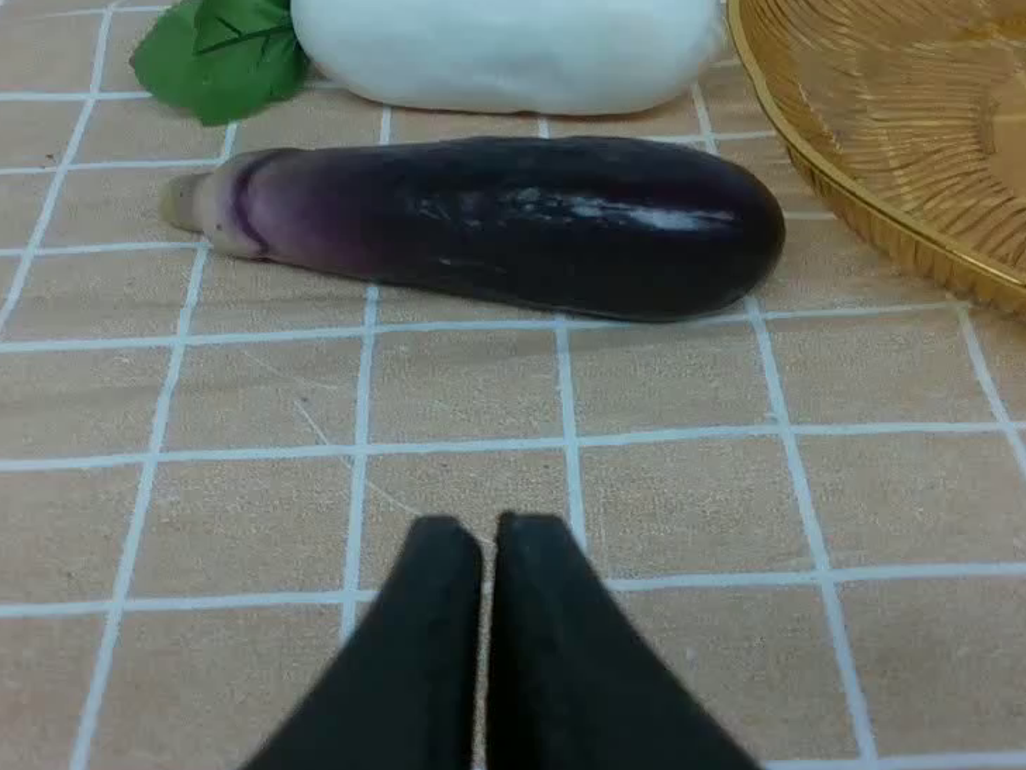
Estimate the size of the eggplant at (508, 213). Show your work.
Actual size: about 14.9 cm
Edge pixels: (204, 173), (782, 250)
Size in the image = sqrt((782 - 204)^2 + (250 - 173)^2) = 583 px
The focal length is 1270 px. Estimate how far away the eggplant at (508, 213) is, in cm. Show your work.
Distance from the camera = focal length * actual size / size in the image = 1270 * 14.9 / 583 = 32.5 cm
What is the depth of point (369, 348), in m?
0.316
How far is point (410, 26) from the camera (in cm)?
36.1
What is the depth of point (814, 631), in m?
0.251
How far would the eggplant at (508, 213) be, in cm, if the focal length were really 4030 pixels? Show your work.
Distance from the camera = focal length * actual size / size in the image = 4030 * 14.9 / 583 = 103.0 cm
